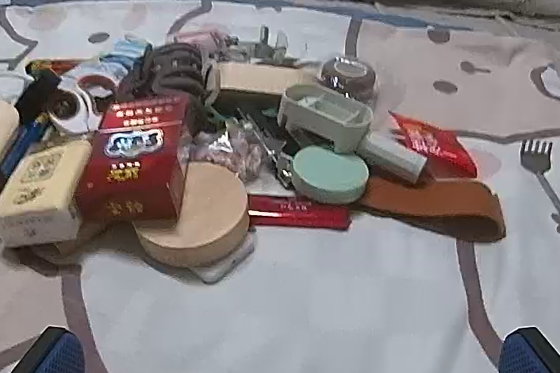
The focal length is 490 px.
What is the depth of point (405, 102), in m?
0.425
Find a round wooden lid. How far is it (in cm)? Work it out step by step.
Location: (212, 226)
Edge pixels: (162, 262), (238, 177)
Span in pixels = sqrt((238 - 162)^2 + (262 - 177)^2) = 114 px
Real span ≈ 6.5 cm
Depth = focal length * real span / span in pixels = 490 * 6.5 / 114 = 27.9 cm
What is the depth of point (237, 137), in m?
0.324
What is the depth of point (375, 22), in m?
0.502
